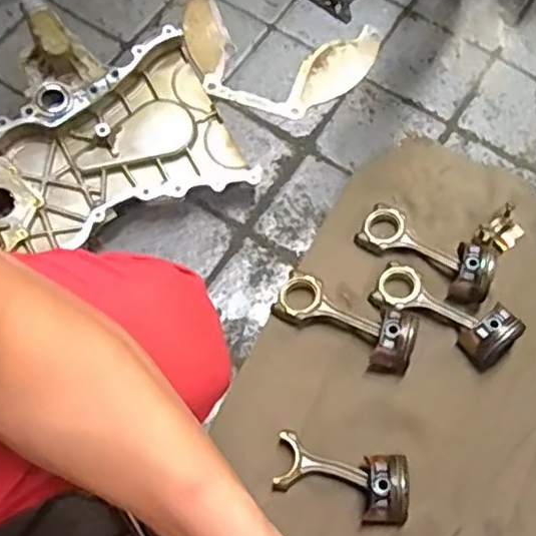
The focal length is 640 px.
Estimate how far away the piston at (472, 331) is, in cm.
79.7
